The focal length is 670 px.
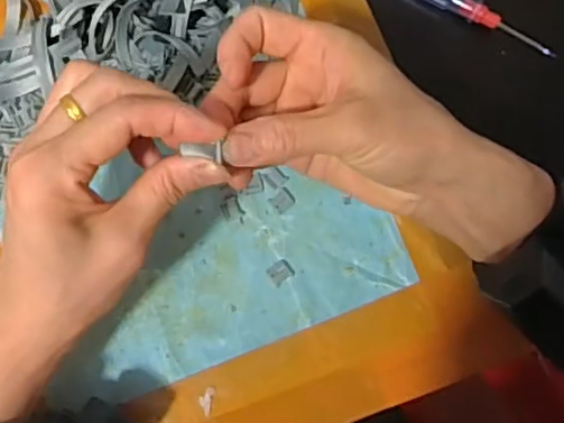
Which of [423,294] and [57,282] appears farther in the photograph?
[423,294]

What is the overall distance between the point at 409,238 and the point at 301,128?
13.2cm

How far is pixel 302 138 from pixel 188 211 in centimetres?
11.7

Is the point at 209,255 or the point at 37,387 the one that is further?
the point at 209,255

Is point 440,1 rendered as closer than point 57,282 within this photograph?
No

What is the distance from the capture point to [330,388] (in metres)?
0.368

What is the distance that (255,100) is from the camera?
32.6 cm

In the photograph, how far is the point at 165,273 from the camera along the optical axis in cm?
37.9

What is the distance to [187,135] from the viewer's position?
0.911 ft

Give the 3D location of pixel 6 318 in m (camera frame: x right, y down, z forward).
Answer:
(-0.117, 0.045, 0.276)

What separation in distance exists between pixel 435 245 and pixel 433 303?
3.4 cm

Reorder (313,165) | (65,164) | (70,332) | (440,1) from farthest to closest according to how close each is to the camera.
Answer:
(440,1) > (313,165) > (70,332) > (65,164)

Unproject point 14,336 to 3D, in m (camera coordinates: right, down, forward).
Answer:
(-0.113, 0.053, 0.276)

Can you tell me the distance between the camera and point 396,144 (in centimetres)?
30.2

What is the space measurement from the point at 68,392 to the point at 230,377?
0.290ft

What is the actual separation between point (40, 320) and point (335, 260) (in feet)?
0.580

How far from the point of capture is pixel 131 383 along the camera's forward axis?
36.1 centimetres

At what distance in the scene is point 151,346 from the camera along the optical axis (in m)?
0.368

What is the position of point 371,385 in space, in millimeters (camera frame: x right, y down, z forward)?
(50, 97, 373)

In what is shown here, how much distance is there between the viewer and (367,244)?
39.5 cm

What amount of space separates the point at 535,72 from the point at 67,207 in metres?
0.317

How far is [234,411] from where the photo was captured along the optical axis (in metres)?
0.363

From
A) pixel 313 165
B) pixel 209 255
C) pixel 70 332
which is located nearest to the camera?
pixel 70 332
